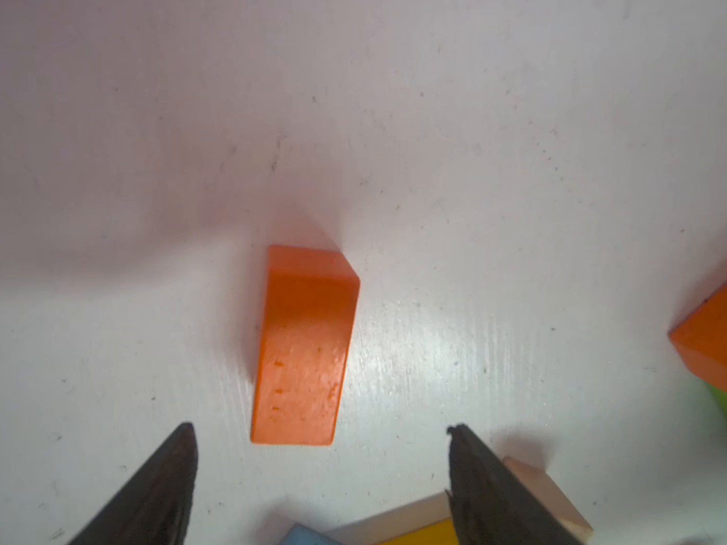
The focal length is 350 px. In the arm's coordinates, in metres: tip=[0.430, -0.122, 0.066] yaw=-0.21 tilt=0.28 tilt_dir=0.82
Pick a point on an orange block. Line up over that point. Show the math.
Orange block: at (304, 350)
Where the gripper would land: (307, 386)
Error right in the image ≈ -0.002 m
Error up in the image ≈ 0.013 m
Image right, in the arm's axes = (cos(yaw), sin(yaw)) = (cos(-0.21), sin(-0.21)) = (0.978, -0.208)
Image up, in the arm's axes = (-sin(yaw), cos(yaw)) = (0.208, 0.978)
Move = error right * image right + error up * image up = -0.002 * (0.978, -0.208) + 0.013 * (0.208, 0.978) = (0.001, 0.013) m
Target = tip + move = (0.430, -0.122) + (0.001, 0.013) = (0.431, -0.109) m
Distance to move = sqrt(0.001^2 + 0.013^2) = 0.013 m
Already lined up (within 0.02 m)? 0.013 < 0.02, so yes
